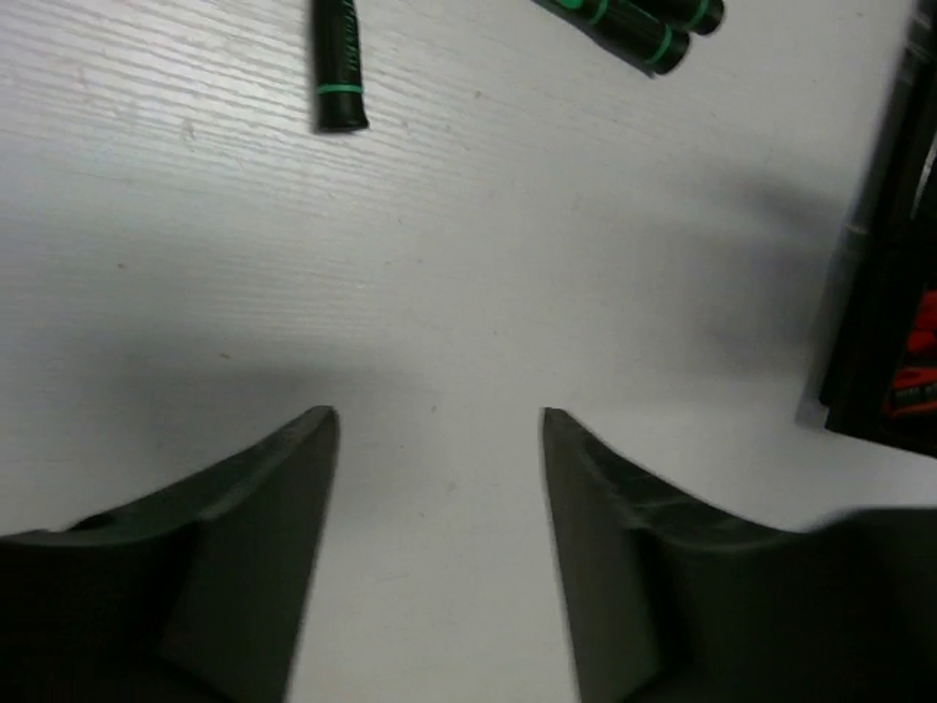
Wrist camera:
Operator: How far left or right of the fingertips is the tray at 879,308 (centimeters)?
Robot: 26.6 centimeters to the right
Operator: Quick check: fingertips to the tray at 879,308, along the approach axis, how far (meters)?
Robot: 0.167 meters
